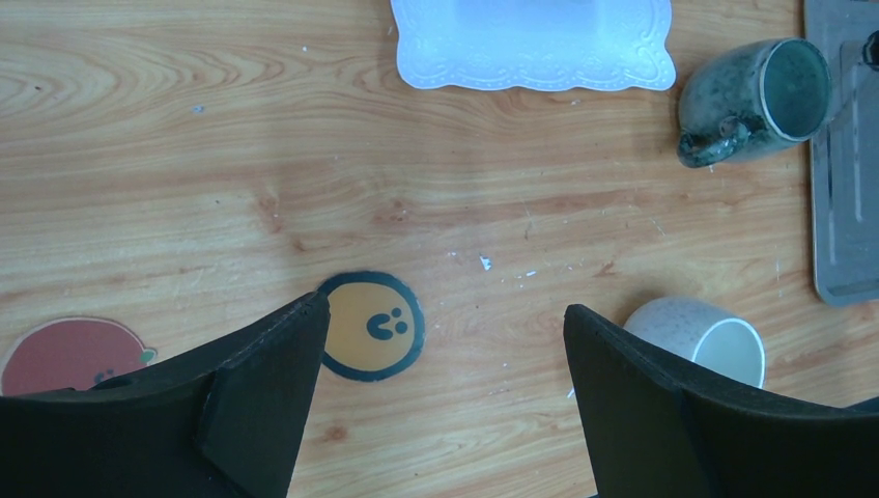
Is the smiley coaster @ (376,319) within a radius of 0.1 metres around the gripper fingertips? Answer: no
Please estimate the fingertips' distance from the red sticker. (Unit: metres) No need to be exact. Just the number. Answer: 0.27
